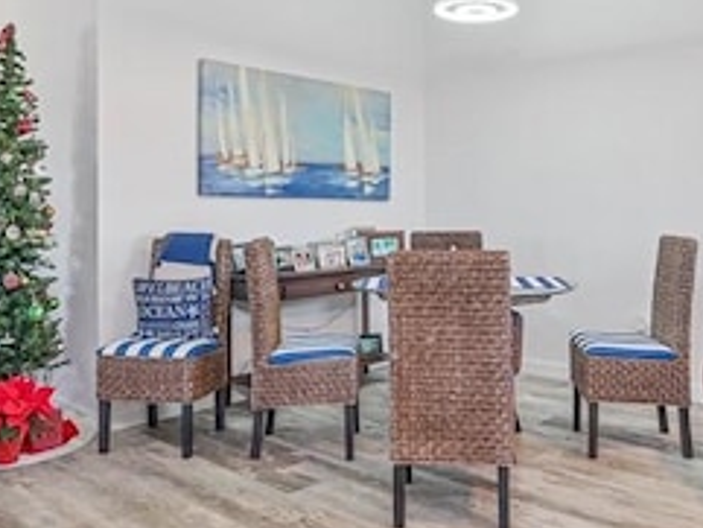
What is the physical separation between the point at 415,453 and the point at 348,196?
2742 mm

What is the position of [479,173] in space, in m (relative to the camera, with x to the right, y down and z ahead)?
(0.94, -0.66, 5.42)

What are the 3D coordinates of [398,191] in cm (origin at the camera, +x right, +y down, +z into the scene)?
(37, -54, 556)

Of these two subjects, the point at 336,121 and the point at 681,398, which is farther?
the point at 336,121

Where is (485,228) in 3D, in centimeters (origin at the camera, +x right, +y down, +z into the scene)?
(98, -26, 542)

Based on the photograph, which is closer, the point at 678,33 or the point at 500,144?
the point at 678,33

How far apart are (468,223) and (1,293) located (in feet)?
10.0

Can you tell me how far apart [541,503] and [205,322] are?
6.38ft

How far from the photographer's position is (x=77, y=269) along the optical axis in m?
4.24

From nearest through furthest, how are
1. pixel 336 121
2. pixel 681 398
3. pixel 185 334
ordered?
pixel 681 398 → pixel 185 334 → pixel 336 121

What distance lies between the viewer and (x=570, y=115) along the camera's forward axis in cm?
494

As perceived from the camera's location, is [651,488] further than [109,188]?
No

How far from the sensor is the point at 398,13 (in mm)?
5478

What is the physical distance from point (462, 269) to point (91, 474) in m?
1.88

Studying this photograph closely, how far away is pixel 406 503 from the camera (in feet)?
9.80

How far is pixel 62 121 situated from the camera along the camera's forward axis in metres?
4.27

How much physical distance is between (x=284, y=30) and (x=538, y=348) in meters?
2.72

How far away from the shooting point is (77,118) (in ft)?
13.7

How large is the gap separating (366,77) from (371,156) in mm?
552

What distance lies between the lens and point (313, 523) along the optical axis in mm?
2817

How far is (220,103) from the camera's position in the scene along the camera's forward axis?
14.9 ft

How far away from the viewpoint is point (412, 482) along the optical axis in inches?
127

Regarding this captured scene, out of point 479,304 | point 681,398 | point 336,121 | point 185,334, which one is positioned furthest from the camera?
point 336,121
